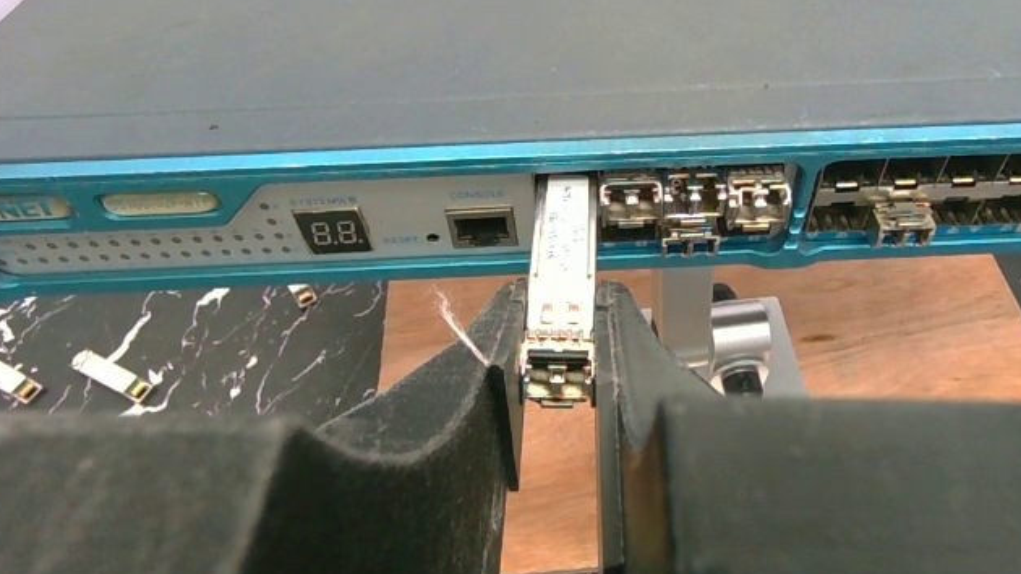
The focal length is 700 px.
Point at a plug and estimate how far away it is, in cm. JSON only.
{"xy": [564, 281], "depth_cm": 13.5}
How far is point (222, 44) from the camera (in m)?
0.181
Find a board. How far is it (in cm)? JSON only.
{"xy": [901, 338], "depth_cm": 47.2}
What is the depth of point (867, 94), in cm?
16.2
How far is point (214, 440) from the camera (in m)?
0.033
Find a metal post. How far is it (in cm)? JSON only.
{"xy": [715, 341], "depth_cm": 39.5}
